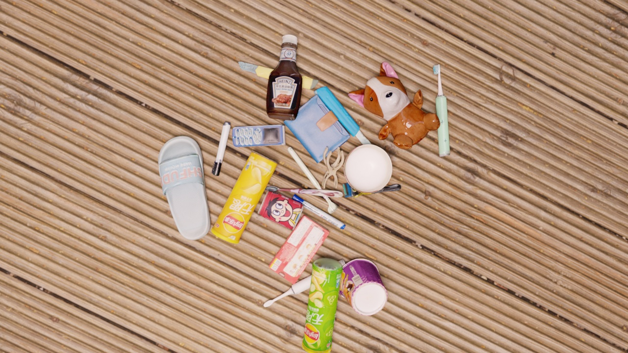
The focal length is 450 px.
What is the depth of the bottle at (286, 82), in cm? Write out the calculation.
Opposite edges: (291, 34), (281, 120)
Actual size across the view ≈ 20.0 cm
Size in pixels = sqrt((291 - 281)^2 + (120 - 34)^2) = 87 px
Distance from the camera = focal length * actual size / size in pixels = 450 * 20.0 / 87 = 103.4 cm
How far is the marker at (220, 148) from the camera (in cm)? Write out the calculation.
Opposite edges: (228, 121), (214, 175)
Actual size across the view ≈ 13.2 cm
Size in pixels = sqrt((228 - 214)^2 + (175 - 121)^2) = 56 px
Distance from the camera = focal length * actual size / size in pixels = 450 * 13.2 / 56 = 106.1 cm
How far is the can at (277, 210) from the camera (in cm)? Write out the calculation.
Opposite edges: (263, 201), (299, 218)
Actual size across the view ≈ 9.5 cm
Size in pixels = sqrt((299 - 263)^2 + (218 - 201)^2) = 40 px
Distance from the camera = focal length * actual size / size in pixels = 450 * 9.5 / 40 = 106.9 cm
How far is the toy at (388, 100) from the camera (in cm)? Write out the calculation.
Opposite edges: (372, 77), (418, 142)
Actual size across the view ≈ 18.6 cm
Size in pixels = sqrt((418 - 372)^2 + (142 - 77)^2) = 80 px
Distance from the camera = focal length * actual size / size in pixels = 450 * 18.6 / 80 = 104.6 cm
